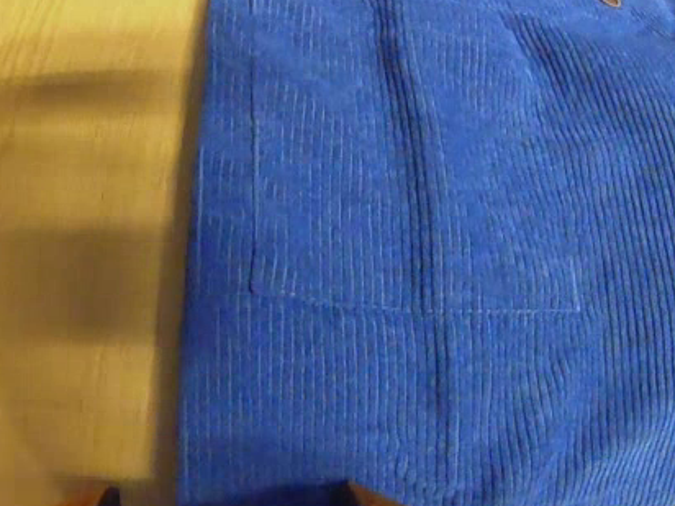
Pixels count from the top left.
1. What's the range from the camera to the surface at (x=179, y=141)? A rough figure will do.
Approximately 16 cm
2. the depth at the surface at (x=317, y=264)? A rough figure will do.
Approximately 15 cm
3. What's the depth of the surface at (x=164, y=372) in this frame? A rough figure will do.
Approximately 14 cm
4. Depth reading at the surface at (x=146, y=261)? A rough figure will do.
Approximately 15 cm
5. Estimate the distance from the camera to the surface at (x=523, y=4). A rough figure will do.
Approximately 21 cm
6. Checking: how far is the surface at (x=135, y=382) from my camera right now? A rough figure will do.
Approximately 14 cm
